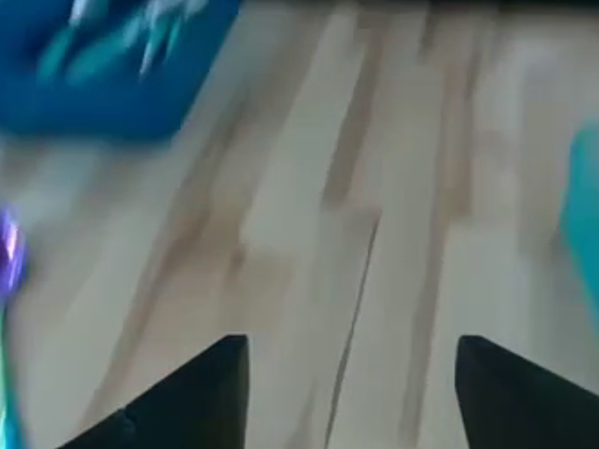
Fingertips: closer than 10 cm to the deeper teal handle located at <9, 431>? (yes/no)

No

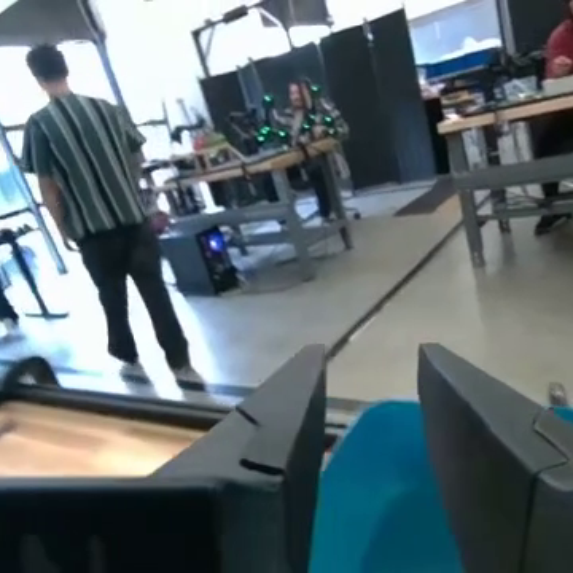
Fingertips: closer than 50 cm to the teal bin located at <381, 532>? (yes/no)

Yes

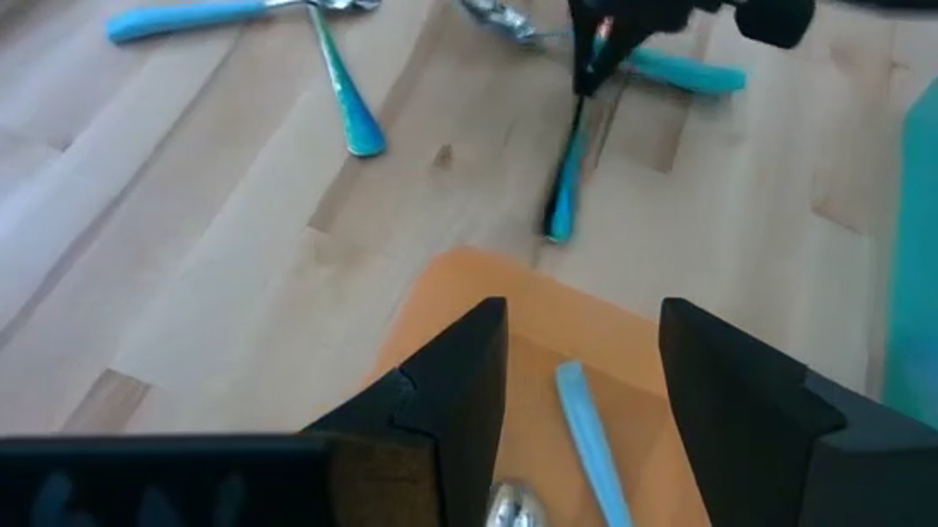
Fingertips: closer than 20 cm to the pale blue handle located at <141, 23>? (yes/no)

No

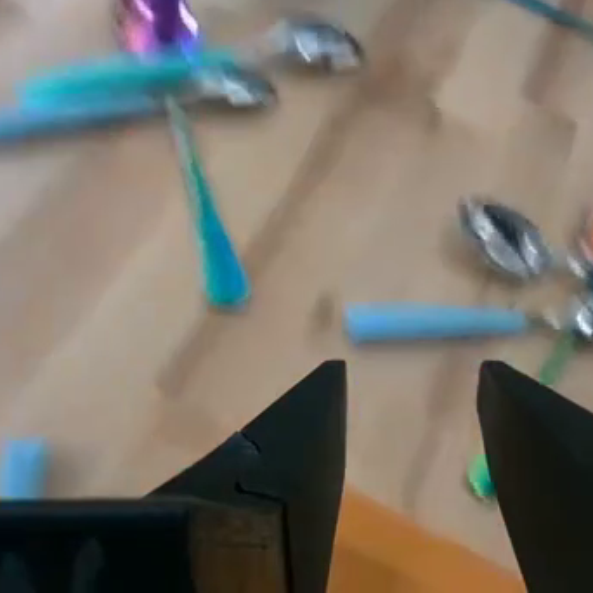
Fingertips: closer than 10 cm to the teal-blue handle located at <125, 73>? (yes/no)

No

